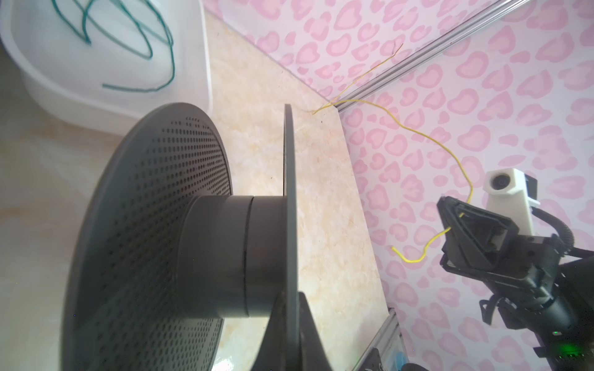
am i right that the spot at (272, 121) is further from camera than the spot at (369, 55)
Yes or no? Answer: No
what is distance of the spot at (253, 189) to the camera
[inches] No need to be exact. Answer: 15
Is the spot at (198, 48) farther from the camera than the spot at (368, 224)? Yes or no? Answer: No
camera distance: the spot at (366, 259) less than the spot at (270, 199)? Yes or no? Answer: No
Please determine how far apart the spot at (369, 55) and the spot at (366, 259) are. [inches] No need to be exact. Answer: 24
